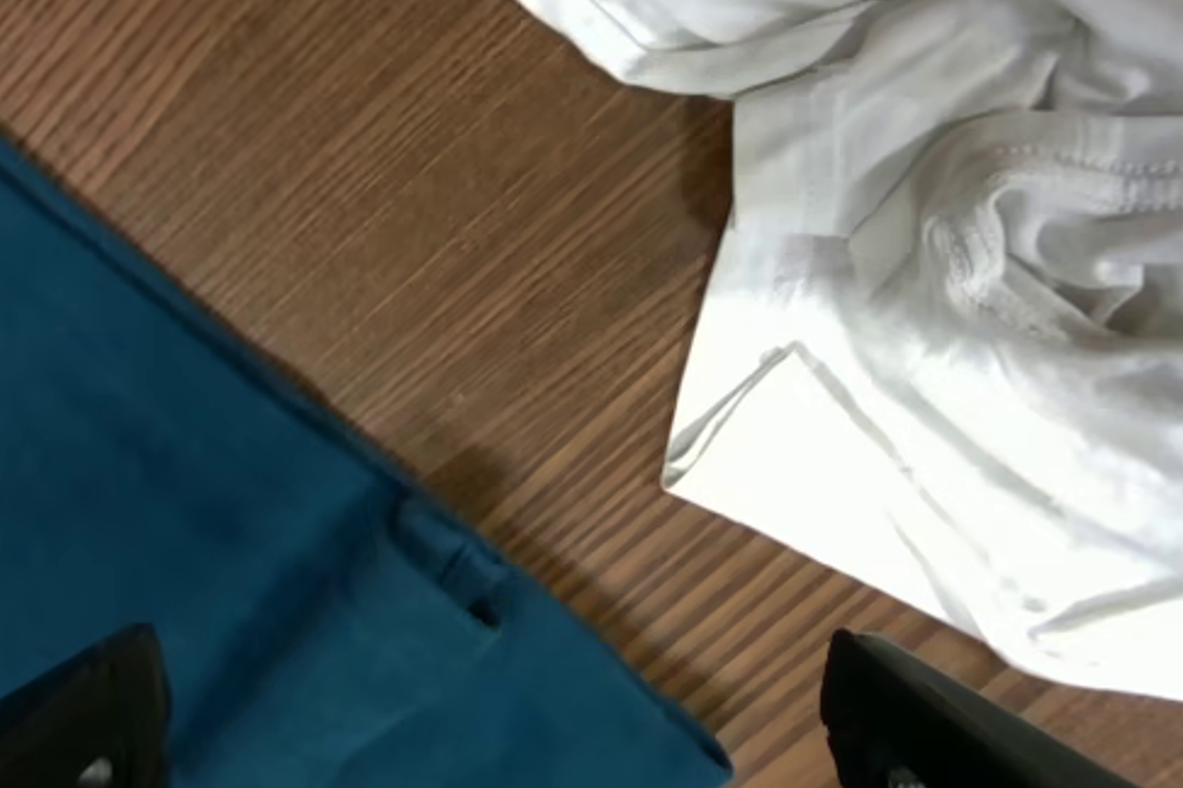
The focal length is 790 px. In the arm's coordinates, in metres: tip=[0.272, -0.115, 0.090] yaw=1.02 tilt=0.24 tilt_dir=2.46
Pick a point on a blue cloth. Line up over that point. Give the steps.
Blue cloth: pixel (42, 475)
Where the gripper would land: (502, 441)
Offset right in the picture ≈ -0.114 m
Offset up in the picture ≈ -0.009 m
Picture right, in the arm's axes = (cos(yaw), sin(yaw)) = (cos(1.02), sin(1.02)) = (0.523, 0.852)
Picture up, in the arm's axes = (-sin(yaw), cos(yaw)) = (-0.852, 0.523)
Move = offset right · picture right + offset up · picture up = -0.114 · (0.523, 0.852) + (-0.009) · (-0.852, 0.523) = (-0.052, -0.102) m
New position = tip + move = (0.272, -0.115) + (-0.052, -0.102) = (0.220, -0.217) m
Distance to move = √((-0.052)² + (-0.102)²) = 0.114 m
Lined up before moving (within 0.02 m)? 0.114 ≥ 0.02, so no
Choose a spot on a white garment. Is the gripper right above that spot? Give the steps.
White garment: pixel (989, 400)
Where the gripper would land: (502, 441)
Offset right in the picture ≈ 0.111 m
Offset up in the picture ≈ 0.014 m
Picture right, in the arm's axes = (cos(yaw), sin(yaw)) = (cos(1.02), sin(1.02)) = (0.523, 0.852)
Picture up, in the arm's axes = (-sin(yaw), cos(yaw)) = (-0.852, 0.523)
Move = offset right · picture right + offset up · picture up = 0.111 · (0.523, 0.852) + 0.014 · (-0.852, 0.523) = (0.046, 0.102) m
New position = tip + move = (0.272, -0.115) + (0.046, 0.102) = (0.318, -0.013) m
Distance to move = √(0.046² + 0.102²) = 0.112 m
Lined up (within 0.02 m)? 0.112 ≥ 0.02, so no
